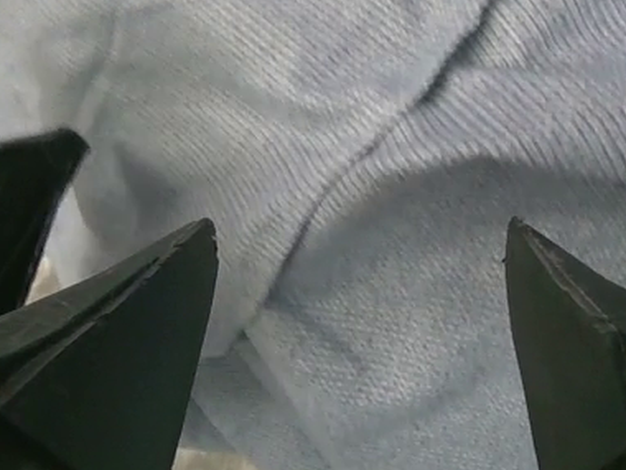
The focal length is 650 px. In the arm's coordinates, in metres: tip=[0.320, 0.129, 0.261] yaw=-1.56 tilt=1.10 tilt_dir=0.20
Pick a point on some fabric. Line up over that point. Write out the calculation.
Fabric: at (358, 14)
Going straight down, the gripper lands at: (443, 253)
Gap right in the picture ≈ -0.016 m
Gap up in the picture ≈ 0.073 m
Picture right, in the arm's axes = (cos(yaw), sin(yaw)) = (cos(-1.56), sin(-1.56)) = (0.011, -1.000)
Picture up, in the arm's axes = (-sin(yaw), cos(yaw)) = (1.000, 0.011)
Move = gap right · picture right + gap up · picture up = -0.016 · (0.011, -1.000) + 0.073 · (1.000, 0.011) = (0.073, 0.017) m
Target = tip + move = (0.320, 0.129) + (0.073, 0.017) = (0.393, 0.146) m
Length of the move = √(0.073² + 0.017²) = 0.075 m
Lined up before moving (within 0.02 m)? 0.075 ≥ 0.02, so no
